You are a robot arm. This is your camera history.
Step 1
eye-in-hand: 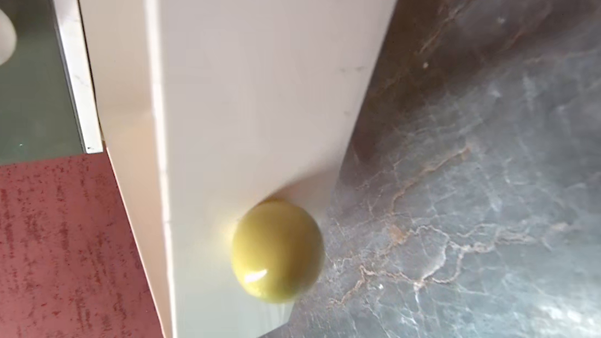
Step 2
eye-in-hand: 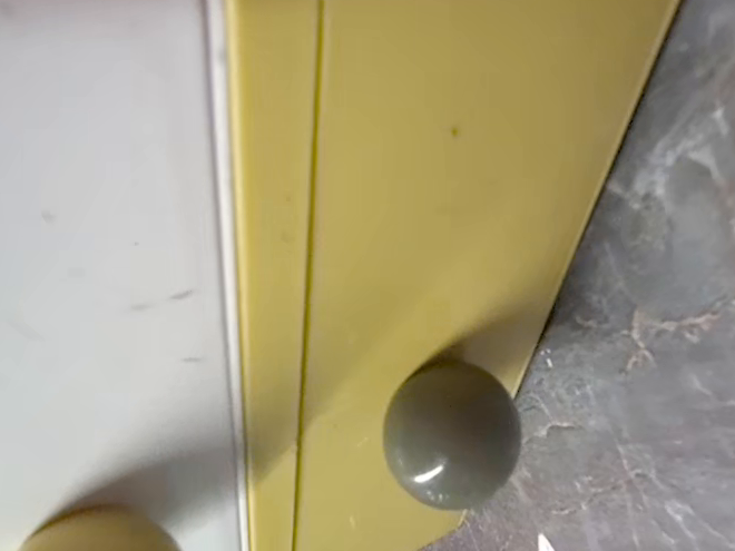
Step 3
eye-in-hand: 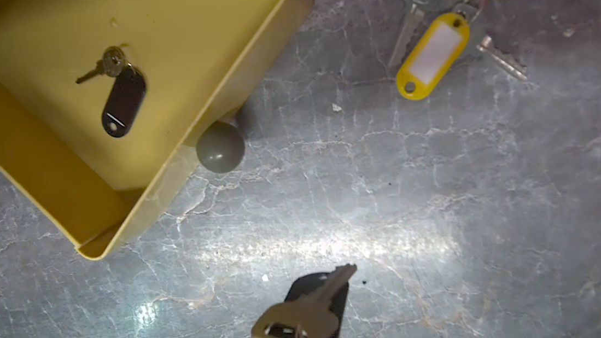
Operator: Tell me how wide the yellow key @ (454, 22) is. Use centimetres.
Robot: 2.3 cm
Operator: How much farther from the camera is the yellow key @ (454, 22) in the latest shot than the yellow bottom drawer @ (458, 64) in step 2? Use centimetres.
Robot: 10.5 cm
